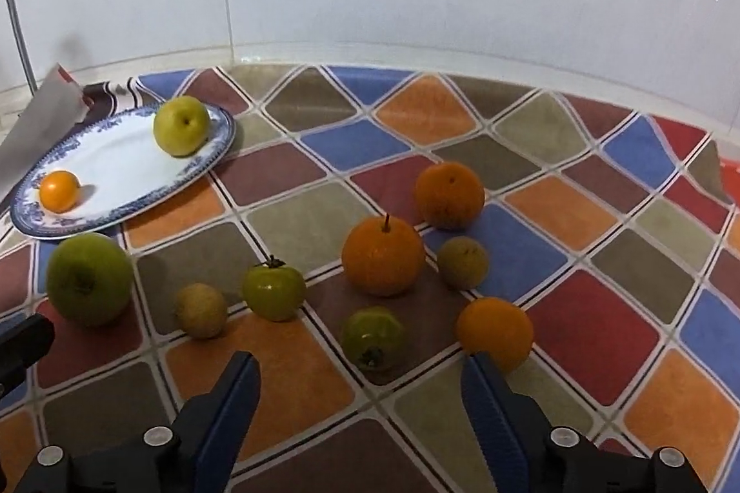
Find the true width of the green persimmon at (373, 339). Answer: Around 2.7 cm, I'd say.
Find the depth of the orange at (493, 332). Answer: Around 15.8 cm.
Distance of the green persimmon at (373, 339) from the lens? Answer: Close to 15.8 cm.
